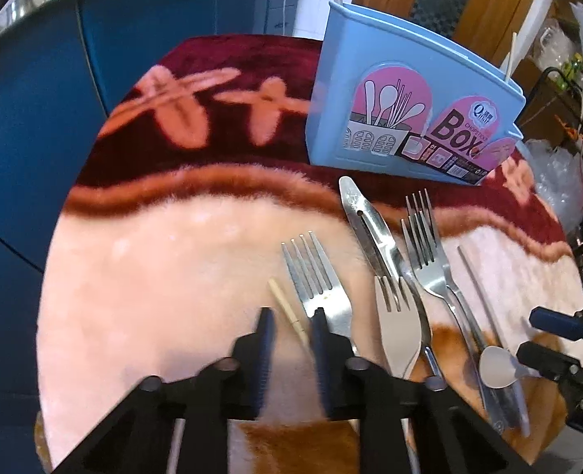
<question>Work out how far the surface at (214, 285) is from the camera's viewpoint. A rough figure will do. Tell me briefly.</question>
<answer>13 cm.</answer>
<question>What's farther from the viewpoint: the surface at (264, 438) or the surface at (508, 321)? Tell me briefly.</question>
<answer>The surface at (508, 321), I'd say.</answer>
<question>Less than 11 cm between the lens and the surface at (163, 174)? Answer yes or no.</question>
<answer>No.</answer>
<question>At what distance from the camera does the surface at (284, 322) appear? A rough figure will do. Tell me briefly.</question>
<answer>The surface at (284, 322) sits about 12 cm away.</answer>
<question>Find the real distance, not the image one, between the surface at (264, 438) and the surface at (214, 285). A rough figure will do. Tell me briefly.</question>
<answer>It comes to 8 cm.</answer>
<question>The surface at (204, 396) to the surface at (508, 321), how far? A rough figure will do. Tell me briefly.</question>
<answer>21 cm or so.</answer>
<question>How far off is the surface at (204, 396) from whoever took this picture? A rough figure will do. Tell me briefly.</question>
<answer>Maybe 6 cm.</answer>
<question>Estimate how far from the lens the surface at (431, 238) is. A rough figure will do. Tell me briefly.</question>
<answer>Close to 15 cm.</answer>
